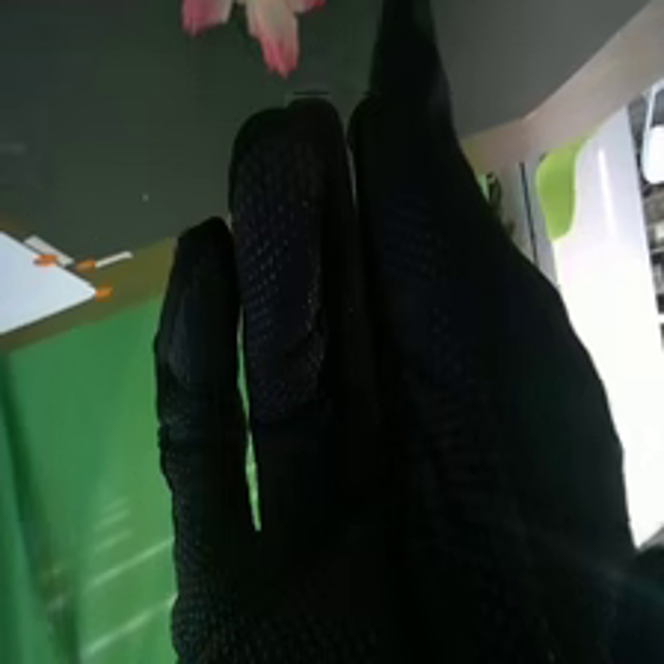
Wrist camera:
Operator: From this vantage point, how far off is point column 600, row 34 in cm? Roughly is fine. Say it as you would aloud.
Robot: Twenty-seven centimetres.
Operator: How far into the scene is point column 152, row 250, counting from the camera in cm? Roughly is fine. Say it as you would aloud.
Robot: Twenty-eight centimetres.
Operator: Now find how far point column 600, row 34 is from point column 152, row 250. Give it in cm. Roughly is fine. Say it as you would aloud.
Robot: Thirty-eight centimetres.
